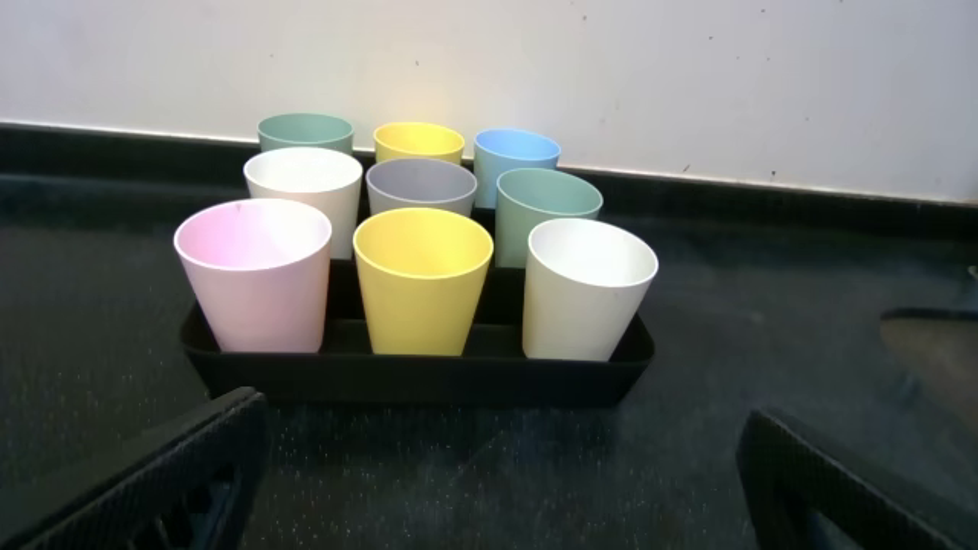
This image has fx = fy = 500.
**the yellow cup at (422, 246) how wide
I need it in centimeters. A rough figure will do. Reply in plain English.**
It's about 7 centimeters across.

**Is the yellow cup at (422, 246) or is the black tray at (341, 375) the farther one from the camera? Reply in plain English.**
The yellow cup is farther.

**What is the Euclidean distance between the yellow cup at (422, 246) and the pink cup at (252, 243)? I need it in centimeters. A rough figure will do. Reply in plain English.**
Straight line: 10 centimeters.

